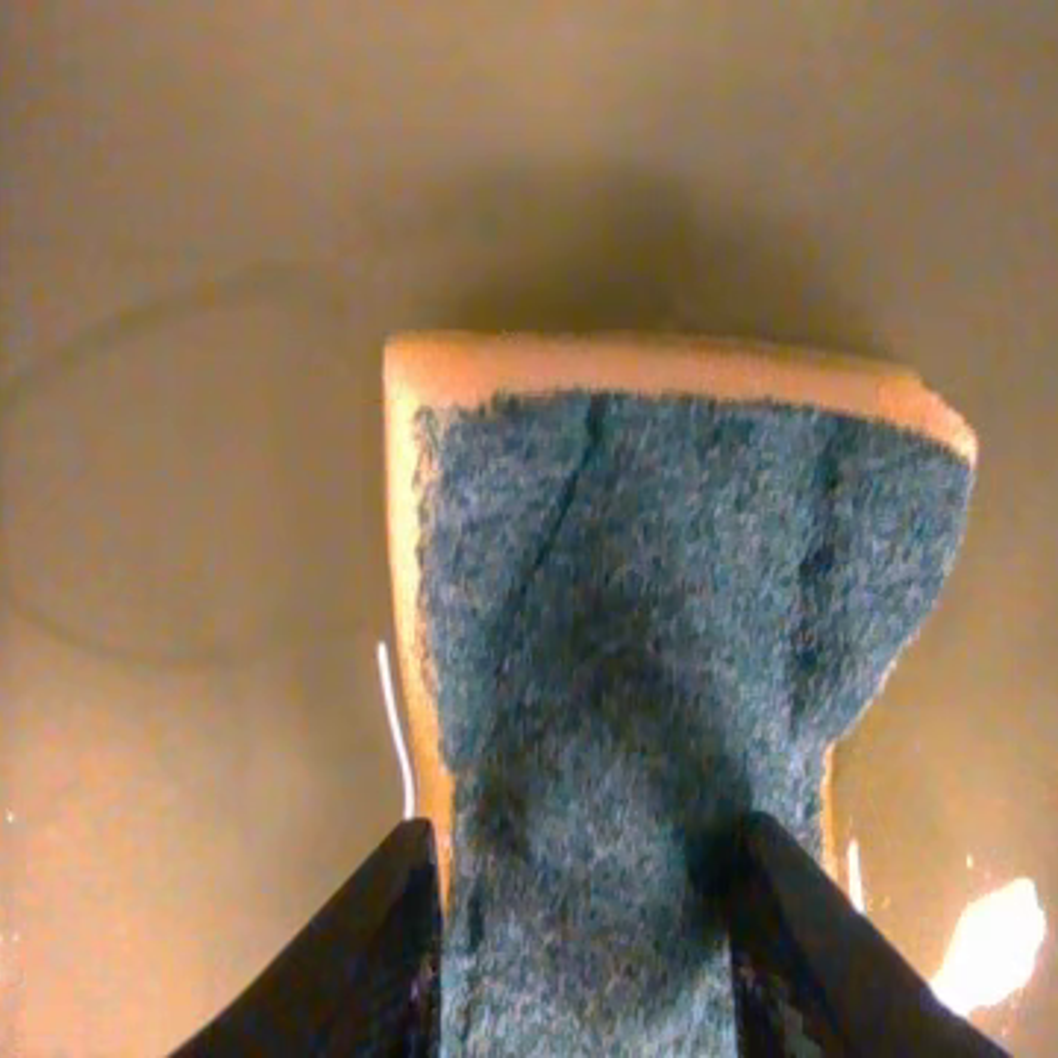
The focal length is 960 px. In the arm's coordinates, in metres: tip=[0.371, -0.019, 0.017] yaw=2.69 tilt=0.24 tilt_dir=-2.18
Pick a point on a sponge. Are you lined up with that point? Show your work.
Sponge: pixel (680, 501)
Going straight down, the gripper lands at: (584, 868)
Gap right in the image ≈ 0.008 m
Gap up in the image ≈ 0.038 m
Image right, in the arm's axes = (cos(yaw), sin(yaw)) = (cos(2.69), sin(2.69)) = (-0.900, 0.436)
Image up, in the arm's axes = (-sin(yaw), cos(yaw)) = (-0.436, -0.900)
Move = gap right · image right + gap up · image up = 0.008 · (-0.900, 0.436) + 0.038 · (-0.436, -0.900) = (-0.024, -0.031) m
Goal = tip + move = (0.371, -0.019) + (-0.024, -0.031) = (0.347, -0.050) m
Distance to move = √((-0.024)² + (-0.031)²) = 0.039 m
Lined up (within 0.02 m)? 0.039 ≥ 0.02, so no
